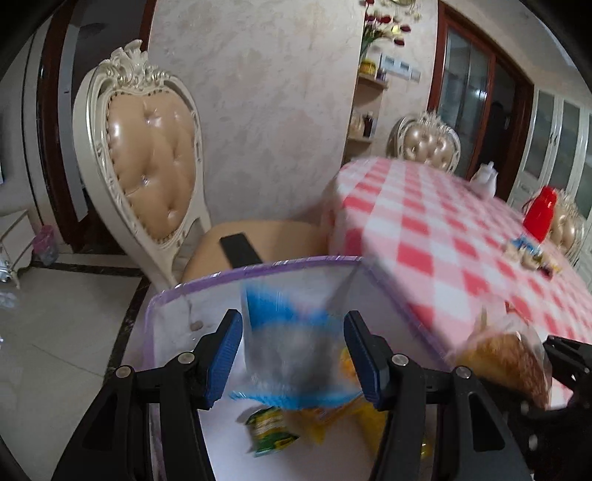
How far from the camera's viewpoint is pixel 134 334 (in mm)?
871

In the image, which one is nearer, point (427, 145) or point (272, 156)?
point (272, 156)

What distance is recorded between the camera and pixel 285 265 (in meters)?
0.239

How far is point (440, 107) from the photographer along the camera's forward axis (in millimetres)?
1219

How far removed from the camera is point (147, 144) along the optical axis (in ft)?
1.095

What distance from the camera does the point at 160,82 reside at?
39.8cm

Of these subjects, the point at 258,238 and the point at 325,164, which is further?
the point at 325,164

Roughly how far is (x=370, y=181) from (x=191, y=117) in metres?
0.547

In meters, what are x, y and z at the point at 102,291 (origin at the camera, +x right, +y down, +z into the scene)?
(-1.145, 0.215, 1.008)

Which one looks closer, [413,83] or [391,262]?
[391,262]

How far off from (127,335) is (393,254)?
117.4cm

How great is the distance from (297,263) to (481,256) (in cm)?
33.8

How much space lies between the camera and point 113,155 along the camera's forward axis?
0.258 m

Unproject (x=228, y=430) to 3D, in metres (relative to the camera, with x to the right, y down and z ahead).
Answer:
(-0.067, 0.183, 0.180)

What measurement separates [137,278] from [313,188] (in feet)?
3.782

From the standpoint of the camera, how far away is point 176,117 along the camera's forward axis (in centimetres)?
45.2

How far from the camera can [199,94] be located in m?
0.777

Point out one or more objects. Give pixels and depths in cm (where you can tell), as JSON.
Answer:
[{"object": "black remote", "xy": [241, 252], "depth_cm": 59.7}, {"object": "white teapot", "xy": [486, 177]}, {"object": "red jug", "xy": [540, 214]}, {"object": "green packet", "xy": [269, 429], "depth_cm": 18.8}, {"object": "cream padded chair", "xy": [147, 166], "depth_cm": 35.2}]
